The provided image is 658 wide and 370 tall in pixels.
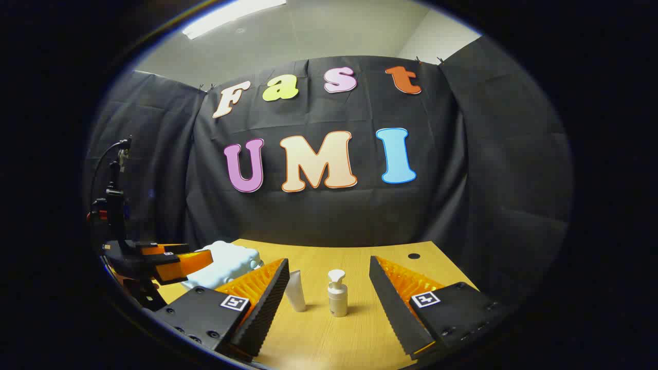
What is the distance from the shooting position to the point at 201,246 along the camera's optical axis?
3.023 feet

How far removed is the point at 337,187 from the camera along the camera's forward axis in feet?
2.564

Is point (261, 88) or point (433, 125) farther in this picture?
point (261, 88)

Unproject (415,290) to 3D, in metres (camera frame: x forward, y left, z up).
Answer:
(0.078, -0.058, -0.076)

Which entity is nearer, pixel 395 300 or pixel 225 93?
pixel 395 300

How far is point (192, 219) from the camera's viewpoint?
3.023 ft

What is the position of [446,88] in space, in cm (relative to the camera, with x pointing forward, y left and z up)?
(64.8, -77.2, 75.1)

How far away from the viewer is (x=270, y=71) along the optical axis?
91.8cm

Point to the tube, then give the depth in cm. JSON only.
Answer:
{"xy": [296, 291], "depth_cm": 32.8}

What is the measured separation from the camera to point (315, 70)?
872 mm

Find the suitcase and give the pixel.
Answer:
(226, 264)

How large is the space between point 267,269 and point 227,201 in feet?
3.124

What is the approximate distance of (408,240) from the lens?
2.428ft

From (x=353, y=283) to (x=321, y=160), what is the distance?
63.8 cm

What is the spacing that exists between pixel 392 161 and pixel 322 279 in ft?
2.167

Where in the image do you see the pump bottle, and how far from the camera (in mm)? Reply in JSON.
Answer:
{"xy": [337, 294], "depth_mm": 292}

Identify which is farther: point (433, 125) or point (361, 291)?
point (433, 125)

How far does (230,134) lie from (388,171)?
0.996 meters

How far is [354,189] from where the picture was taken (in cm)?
76.7

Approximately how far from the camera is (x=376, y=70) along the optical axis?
785mm
